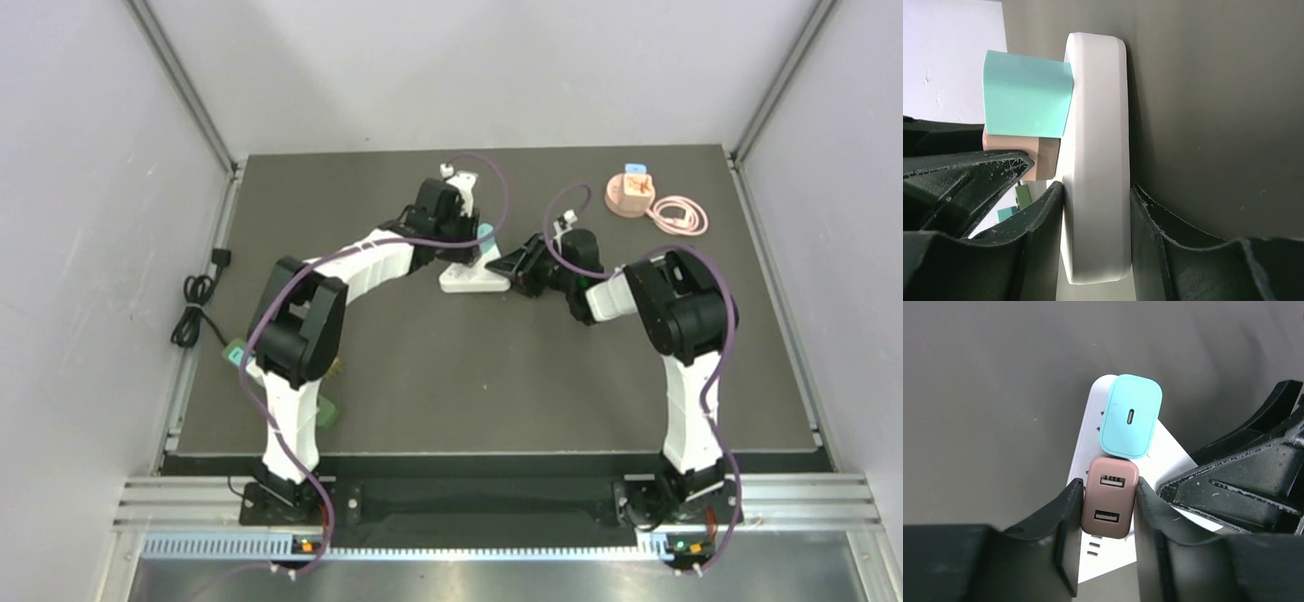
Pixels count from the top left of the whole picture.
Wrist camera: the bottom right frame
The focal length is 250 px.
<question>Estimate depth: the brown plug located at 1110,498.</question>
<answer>around 0.120 metres</answer>
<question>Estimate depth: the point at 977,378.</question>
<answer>around 0.179 metres</answer>
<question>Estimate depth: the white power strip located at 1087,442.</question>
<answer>around 0.160 metres</answer>
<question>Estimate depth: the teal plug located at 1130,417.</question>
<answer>around 0.124 metres</answer>
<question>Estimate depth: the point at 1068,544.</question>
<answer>around 0.091 metres</answer>
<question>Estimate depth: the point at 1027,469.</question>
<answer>around 0.190 metres</answer>
